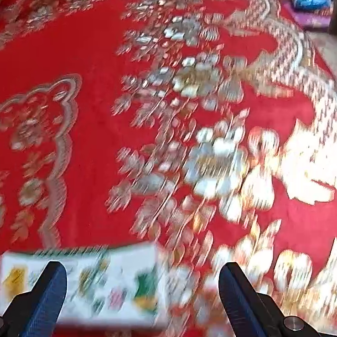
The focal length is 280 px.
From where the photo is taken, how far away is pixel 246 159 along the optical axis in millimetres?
218

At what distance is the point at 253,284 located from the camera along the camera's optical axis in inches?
6.64

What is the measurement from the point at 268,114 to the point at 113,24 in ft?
0.930

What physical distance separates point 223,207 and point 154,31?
262mm

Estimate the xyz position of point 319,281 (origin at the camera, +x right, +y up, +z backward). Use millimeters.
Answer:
(103, -72, -159)

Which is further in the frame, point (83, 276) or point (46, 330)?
point (83, 276)

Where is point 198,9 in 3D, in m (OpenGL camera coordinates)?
(0.049, 0.228, -0.355)

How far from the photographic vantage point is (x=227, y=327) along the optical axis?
158 mm

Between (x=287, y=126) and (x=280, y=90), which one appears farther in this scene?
(x=280, y=90)

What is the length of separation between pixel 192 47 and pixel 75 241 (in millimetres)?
245

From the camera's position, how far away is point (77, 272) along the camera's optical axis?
162mm

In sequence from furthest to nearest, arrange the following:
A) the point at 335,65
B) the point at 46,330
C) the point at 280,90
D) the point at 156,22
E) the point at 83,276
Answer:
1. the point at 335,65
2. the point at 156,22
3. the point at 280,90
4. the point at 83,276
5. the point at 46,330

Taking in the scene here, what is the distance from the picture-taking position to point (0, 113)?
345 millimetres

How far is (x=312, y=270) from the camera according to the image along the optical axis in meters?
0.163

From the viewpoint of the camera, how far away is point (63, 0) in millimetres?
496

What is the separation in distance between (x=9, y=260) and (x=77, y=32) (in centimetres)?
37.2

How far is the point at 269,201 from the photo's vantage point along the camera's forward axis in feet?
0.642

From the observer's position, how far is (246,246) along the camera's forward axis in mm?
183

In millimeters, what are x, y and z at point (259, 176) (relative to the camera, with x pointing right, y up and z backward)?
(70, -5, -208)

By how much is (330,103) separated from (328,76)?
4.2 centimetres

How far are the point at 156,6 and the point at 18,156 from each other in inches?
11.87

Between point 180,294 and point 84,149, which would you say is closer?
point 180,294

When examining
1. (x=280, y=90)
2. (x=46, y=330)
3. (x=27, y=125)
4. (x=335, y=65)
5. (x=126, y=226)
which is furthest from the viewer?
(x=335, y=65)
